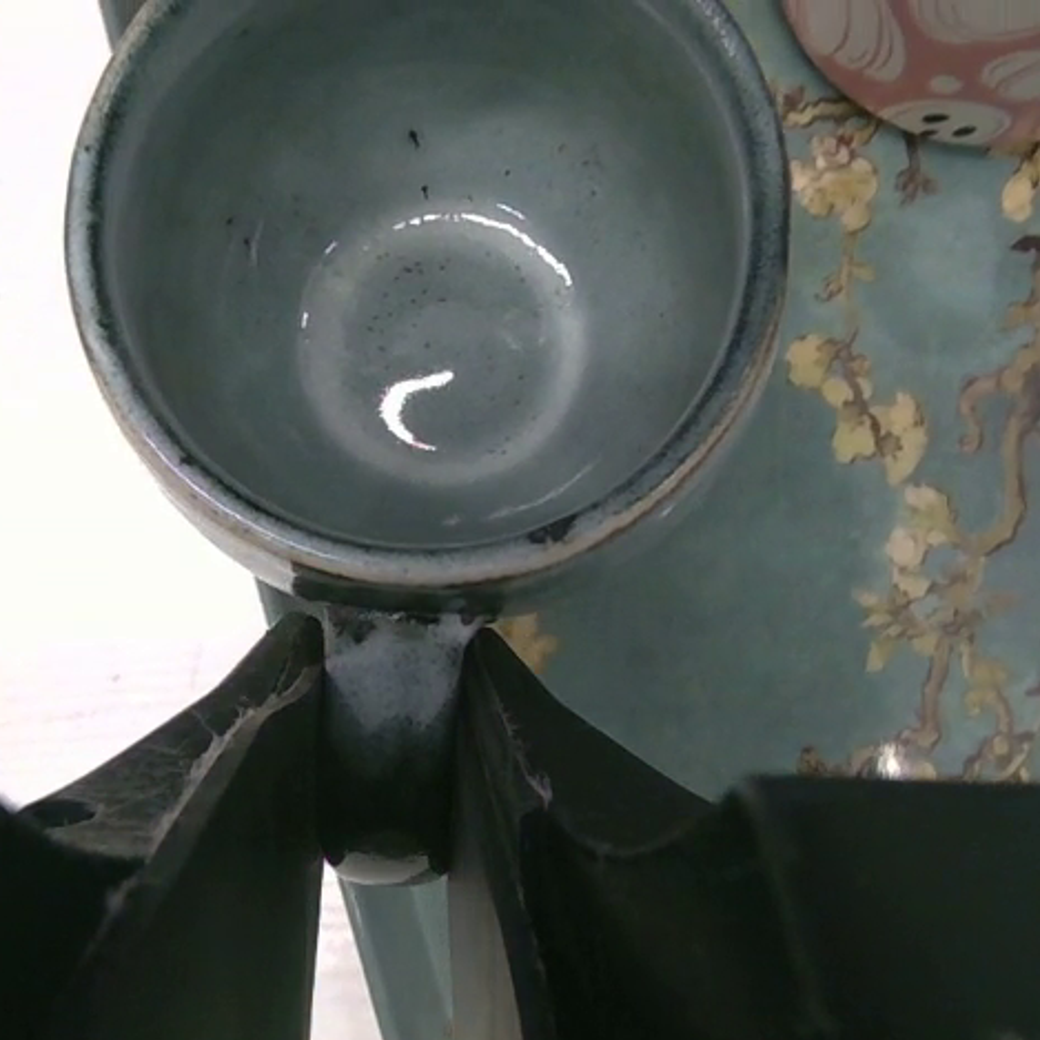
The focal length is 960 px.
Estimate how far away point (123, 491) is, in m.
0.20
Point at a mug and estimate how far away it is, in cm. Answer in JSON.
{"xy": [426, 220], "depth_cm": 13.6}
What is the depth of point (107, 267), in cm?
10.6
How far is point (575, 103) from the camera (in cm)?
12.3
